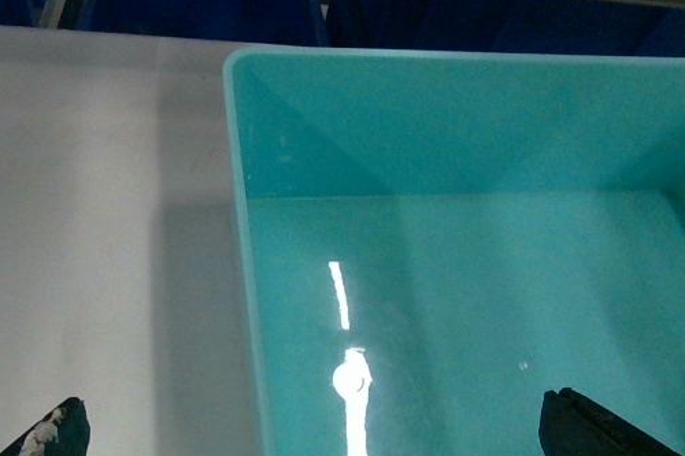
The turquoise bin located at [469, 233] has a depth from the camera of 0.323 metres.
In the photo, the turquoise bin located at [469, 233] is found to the right of the gripper.
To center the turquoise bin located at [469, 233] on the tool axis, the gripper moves 0.110 metres right and 0.066 metres down.
